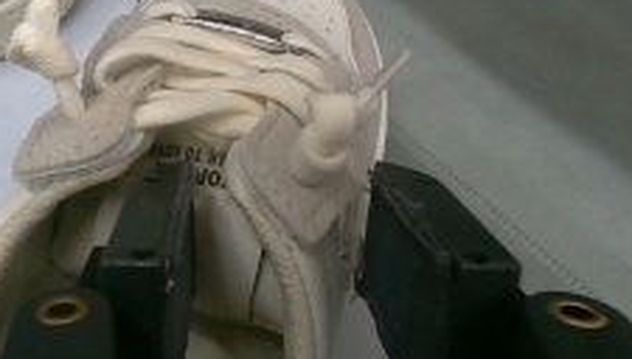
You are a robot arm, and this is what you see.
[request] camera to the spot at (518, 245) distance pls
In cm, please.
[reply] Maybe 17.5 cm.
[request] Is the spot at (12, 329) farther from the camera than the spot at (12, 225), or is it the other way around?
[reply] My answer is the spot at (12, 225).
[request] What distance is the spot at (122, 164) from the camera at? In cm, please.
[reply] The camera is 9.0 cm from the spot at (122, 164).
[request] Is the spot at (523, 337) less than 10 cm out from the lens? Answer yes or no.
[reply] yes
